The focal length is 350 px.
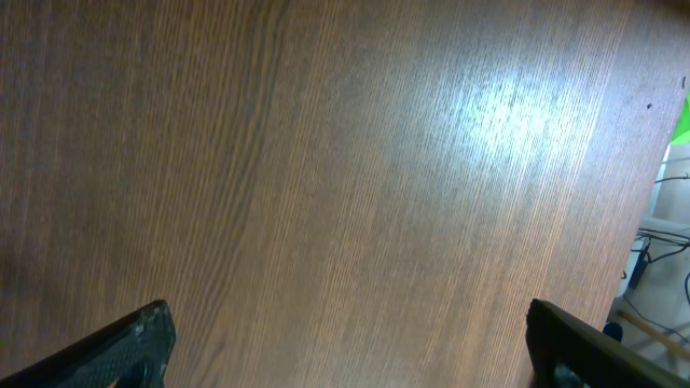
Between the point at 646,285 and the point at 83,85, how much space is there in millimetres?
1799

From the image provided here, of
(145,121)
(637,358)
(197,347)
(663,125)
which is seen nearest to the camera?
(637,358)

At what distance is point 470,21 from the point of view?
0.927 ft

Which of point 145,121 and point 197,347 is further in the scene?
point 197,347

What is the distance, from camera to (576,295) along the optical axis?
35.1 centimetres

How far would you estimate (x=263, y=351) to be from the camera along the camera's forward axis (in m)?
0.295

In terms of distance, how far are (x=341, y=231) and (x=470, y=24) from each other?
19.9cm

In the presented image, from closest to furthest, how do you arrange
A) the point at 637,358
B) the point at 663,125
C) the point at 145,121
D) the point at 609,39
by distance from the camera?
the point at 637,358, the point at 145,121, the point at 609,39, the point at 663,125

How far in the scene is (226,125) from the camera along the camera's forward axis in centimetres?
26.0

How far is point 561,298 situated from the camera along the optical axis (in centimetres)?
34.7

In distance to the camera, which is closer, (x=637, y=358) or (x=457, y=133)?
(x=637, y=358)

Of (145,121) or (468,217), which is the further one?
(468,217)

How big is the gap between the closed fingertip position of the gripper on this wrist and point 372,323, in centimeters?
23.2

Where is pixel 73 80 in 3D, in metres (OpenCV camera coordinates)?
(-0.182, -0.077, 0.236)

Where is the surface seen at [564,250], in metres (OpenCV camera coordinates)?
(0.217, 0.056, 0.338)

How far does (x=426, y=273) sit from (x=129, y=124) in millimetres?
265

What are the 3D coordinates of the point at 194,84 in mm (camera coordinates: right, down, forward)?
(-106, -78, 251)

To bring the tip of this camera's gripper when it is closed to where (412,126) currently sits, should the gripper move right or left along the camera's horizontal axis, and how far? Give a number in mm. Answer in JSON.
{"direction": "right", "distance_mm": 58}

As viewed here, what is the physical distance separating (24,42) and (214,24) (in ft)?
0.395

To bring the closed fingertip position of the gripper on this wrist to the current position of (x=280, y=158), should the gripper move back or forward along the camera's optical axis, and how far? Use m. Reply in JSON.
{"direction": "forward", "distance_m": 0.177}

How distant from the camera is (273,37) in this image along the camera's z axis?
25.6 cm

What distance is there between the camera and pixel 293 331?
11.70 inches

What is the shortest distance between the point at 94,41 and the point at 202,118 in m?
0.084

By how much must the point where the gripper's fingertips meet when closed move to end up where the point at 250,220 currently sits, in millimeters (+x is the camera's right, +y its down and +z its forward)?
(-71, -13, 180)

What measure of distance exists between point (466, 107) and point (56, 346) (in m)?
0.373

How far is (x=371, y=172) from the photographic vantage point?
0.287 meters

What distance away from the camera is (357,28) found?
0.875 ft
